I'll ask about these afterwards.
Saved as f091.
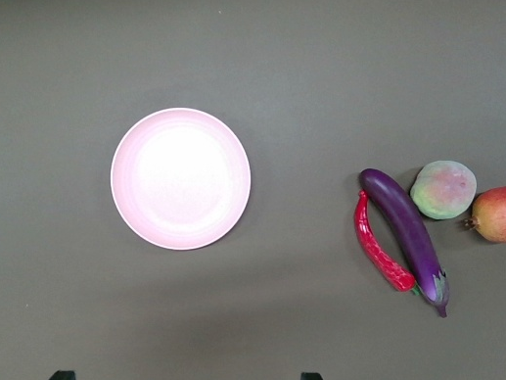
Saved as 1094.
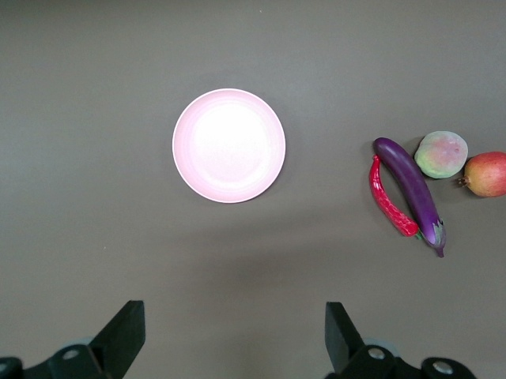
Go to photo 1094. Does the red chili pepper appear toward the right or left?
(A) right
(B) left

A

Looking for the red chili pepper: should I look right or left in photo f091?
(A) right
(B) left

A

